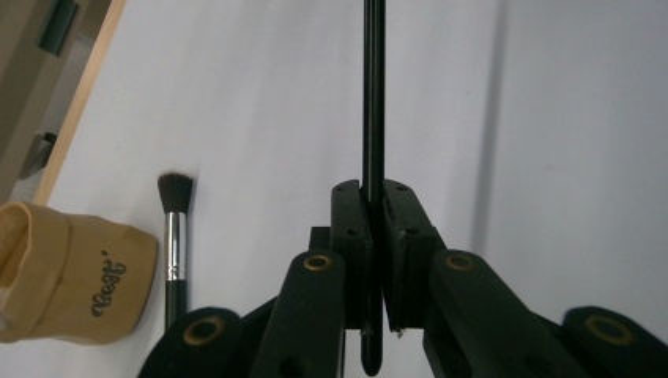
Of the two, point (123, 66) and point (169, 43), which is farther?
point (123, 66)

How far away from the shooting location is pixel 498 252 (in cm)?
14.2

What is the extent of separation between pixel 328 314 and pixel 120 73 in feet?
1.276

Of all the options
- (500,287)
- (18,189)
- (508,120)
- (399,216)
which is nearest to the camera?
(500,287)

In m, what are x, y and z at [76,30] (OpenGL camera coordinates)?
(-0.952, 0.583, -1.249)

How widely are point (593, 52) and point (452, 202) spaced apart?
3.41 inches

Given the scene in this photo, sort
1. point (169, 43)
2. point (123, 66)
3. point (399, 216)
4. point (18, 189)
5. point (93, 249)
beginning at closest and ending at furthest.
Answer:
point (399, 216)
point (93, 249)
point (169, 43)
point (123, 66)
point (18, 189)

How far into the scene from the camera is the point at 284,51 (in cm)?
23.9

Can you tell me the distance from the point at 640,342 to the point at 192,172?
0.824 feet

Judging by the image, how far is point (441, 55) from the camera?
0.589 ft

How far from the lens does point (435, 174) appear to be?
0.164m

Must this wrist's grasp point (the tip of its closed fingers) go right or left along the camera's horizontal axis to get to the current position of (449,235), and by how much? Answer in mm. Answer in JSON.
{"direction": "right", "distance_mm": 42}

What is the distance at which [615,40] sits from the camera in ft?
0.469

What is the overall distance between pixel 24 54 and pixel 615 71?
1.553 m

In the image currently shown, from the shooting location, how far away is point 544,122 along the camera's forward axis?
0.484 feet

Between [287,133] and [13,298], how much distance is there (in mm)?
167

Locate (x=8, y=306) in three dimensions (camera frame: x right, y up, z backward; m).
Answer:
(-0.164, -0.059, -0.172)

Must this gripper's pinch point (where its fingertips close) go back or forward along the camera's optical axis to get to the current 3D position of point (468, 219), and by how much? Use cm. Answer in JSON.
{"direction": "forward", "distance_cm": 3.8}

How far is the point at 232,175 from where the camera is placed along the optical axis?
23.0 centimetres

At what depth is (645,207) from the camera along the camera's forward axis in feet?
0.407

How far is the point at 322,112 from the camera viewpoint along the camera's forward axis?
0.207 metres

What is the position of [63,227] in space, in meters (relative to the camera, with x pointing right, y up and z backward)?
(-0.155, -0.022, -0.194)

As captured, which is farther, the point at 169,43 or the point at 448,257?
the point at 169,43

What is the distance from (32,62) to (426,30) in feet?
4.811

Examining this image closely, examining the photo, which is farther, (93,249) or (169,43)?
(169,43)

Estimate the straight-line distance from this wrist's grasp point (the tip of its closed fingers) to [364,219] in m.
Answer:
0.028

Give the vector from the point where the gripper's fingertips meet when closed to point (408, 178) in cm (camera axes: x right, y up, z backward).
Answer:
(2.7, 1.2, -5.6)
